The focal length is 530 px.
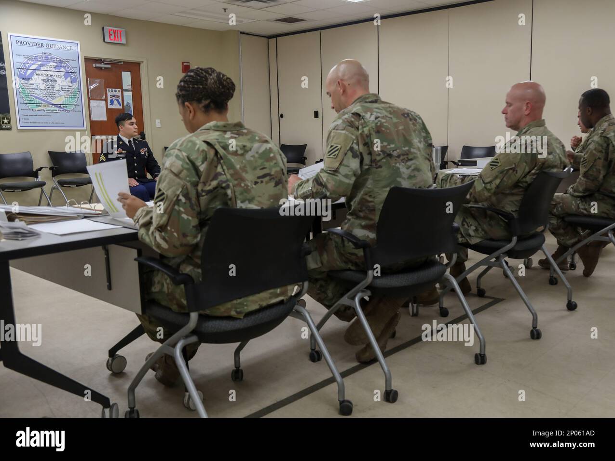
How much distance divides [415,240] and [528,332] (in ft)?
3.45

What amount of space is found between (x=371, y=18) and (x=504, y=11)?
6.32 ft

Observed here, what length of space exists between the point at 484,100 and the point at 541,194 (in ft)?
14.5

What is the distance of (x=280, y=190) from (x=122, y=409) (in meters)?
1.03

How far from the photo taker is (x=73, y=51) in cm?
682

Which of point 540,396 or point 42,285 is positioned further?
point 42,285

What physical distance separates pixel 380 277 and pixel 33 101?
5.94 meters

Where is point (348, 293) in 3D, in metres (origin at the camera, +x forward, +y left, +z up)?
(2.20, -0.17, -0.26)

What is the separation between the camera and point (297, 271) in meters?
1.88

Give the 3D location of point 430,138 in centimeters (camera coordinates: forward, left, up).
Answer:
(238, -54, 41)

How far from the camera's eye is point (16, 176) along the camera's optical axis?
20.7 ft

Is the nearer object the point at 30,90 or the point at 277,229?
the point at 277,229

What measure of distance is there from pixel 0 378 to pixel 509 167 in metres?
2.63

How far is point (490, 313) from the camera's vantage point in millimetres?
3043

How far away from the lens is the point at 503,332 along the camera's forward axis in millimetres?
2744

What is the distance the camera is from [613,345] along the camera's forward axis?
2549mm

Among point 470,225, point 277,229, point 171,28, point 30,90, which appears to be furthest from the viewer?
point 171,28

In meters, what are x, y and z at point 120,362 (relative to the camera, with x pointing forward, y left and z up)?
(2.31, 0.81, -0.57)

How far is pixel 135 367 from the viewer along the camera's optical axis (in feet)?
7.86

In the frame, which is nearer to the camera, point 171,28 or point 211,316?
point 211,316

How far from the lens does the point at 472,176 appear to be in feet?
10.3

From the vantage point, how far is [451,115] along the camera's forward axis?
719 centimetres

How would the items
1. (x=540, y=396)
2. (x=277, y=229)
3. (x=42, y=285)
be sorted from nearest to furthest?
1. (x=277, y=229)
2. (x=540, y=396)
3. (x=42, y=285)
